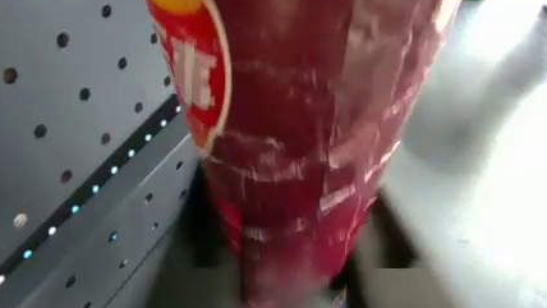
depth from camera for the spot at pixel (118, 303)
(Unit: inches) Estimated at 8 inches.
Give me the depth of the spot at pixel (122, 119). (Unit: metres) It's about 0.18 metres away.
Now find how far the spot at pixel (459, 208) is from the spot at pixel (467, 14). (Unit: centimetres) That's roughly 24 centimetres.
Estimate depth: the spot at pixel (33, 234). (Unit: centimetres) Its depth is about 16 centimetres.
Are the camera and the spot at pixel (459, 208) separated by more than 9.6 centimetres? Yep.
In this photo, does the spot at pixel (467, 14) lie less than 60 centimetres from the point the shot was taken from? Yep.
